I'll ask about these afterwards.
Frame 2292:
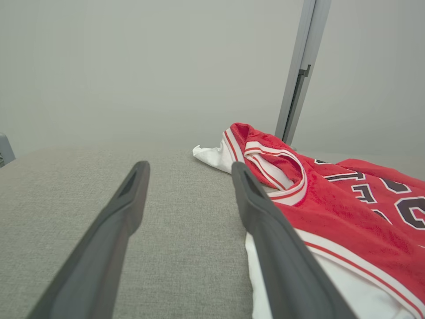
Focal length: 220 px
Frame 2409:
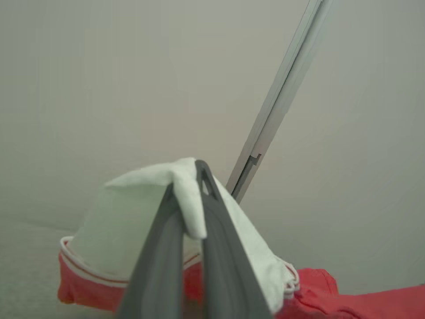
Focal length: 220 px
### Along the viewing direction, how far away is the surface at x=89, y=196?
around 553 millimetres

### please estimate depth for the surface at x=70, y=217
around 563 millimetres

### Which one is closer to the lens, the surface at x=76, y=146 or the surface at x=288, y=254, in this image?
the surface at x=76, y=146

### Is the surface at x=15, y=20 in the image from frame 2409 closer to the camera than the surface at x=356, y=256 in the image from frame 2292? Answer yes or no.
no

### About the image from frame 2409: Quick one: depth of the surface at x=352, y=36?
around 548 millimetres

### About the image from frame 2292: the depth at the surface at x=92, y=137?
around 744 millimetres

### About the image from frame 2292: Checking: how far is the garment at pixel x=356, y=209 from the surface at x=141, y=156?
around 332 millimetres

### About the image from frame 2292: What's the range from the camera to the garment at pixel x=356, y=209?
around 256 millimetres

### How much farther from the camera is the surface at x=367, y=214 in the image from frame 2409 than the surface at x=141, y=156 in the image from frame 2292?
380 millimetres

